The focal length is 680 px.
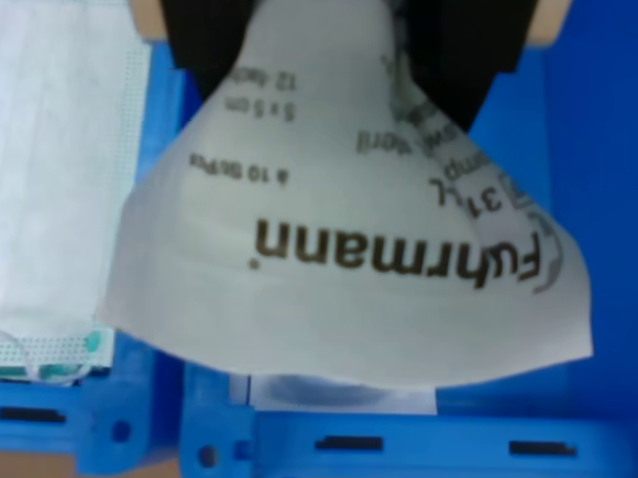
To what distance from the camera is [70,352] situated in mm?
248

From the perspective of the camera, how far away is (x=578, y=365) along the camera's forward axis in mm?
266

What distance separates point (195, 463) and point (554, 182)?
0.204m

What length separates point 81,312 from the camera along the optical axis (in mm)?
254

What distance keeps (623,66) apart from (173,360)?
18.6cm

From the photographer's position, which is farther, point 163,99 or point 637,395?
point 637,395

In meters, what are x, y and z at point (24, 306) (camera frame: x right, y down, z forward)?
(-0.110, 0.025, 0.254)

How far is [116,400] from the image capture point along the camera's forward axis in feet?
0.519

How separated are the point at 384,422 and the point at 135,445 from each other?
82mm

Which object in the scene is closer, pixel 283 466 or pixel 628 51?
pixel 283 466

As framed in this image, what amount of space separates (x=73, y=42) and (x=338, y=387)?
7.31 inches

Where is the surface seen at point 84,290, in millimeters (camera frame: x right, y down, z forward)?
(-89, 20, 257)

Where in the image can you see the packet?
(340, 256)

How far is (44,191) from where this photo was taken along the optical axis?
0.270 meters

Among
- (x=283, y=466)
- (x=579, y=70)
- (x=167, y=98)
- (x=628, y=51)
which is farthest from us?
(x=579, y=70)

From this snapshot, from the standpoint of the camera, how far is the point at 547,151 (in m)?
0.302

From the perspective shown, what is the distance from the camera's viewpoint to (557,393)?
0.271 meters

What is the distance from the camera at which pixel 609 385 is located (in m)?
0.244
